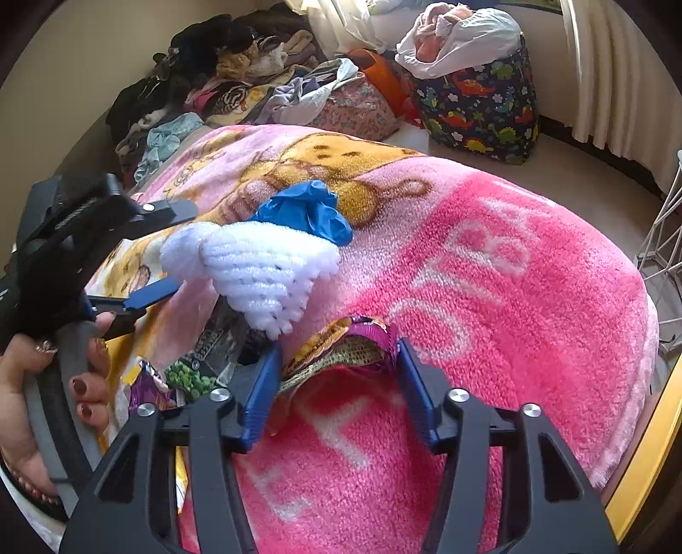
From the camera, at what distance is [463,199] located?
0.477 ft

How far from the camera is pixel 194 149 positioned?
0.541 meters

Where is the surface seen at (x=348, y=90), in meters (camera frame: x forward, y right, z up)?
(0.952, 0.039, 0.844)

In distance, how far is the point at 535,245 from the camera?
0.113 meters

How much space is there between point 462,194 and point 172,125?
1.429 metres

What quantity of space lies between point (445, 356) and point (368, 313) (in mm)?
45

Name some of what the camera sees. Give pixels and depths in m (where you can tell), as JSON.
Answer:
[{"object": "dinosaur-print laundry bag", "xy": [482, 98], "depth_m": 0.606}, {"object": "yellow-rimmed bin", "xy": [648, 448]}, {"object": "pink cartoon blanket", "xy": [512, 277], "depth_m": 0.112}, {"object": "crumpled blue glove", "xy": [307, 211], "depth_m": 0.161}, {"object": "white wire stool", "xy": [665, 230]}, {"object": "green pea packet", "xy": [192, 375], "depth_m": 0.106}]

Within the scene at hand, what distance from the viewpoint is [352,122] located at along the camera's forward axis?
1.034 metres

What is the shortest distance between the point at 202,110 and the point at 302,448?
162.7cm

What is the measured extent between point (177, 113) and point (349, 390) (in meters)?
1.648

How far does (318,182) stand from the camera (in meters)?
0.167

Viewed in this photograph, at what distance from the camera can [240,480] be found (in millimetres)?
103

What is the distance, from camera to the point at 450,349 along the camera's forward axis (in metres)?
0.107

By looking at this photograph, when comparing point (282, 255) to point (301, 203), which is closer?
point (282, 255)

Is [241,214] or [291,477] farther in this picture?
[241,214]

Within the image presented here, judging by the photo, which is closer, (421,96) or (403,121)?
(421,96)

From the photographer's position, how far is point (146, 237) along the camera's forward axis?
32.4 centimetres

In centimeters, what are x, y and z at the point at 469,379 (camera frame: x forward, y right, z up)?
(9.6, 5.6, -4.3)
